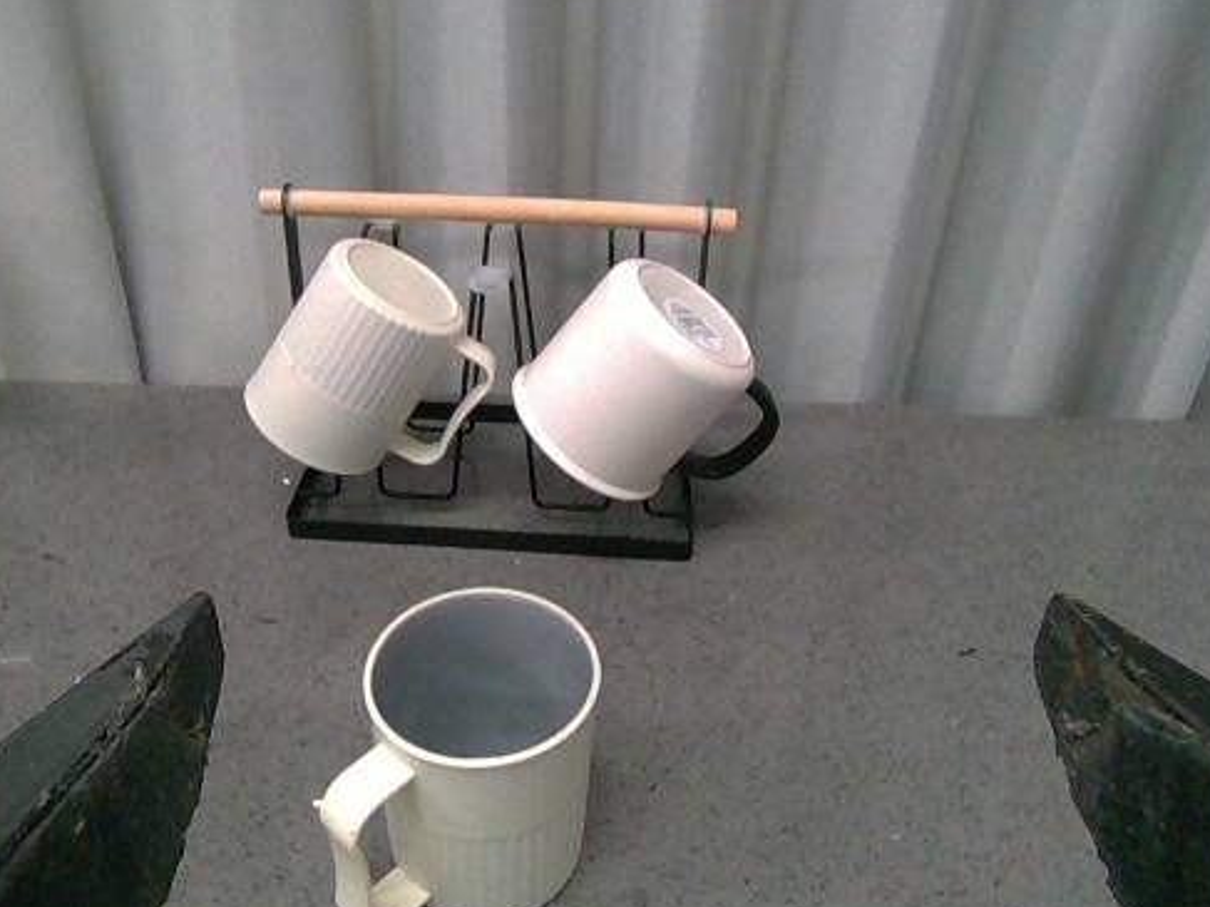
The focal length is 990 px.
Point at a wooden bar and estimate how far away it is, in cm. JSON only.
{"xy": [359, 205], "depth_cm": 52.1}
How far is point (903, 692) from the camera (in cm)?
46.1
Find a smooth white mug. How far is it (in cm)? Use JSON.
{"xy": [373, 324], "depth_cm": 46.1}
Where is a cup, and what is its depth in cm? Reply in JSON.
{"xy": [480, 682], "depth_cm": 40.6}
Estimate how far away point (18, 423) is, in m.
0.649
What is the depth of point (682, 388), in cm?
45.4
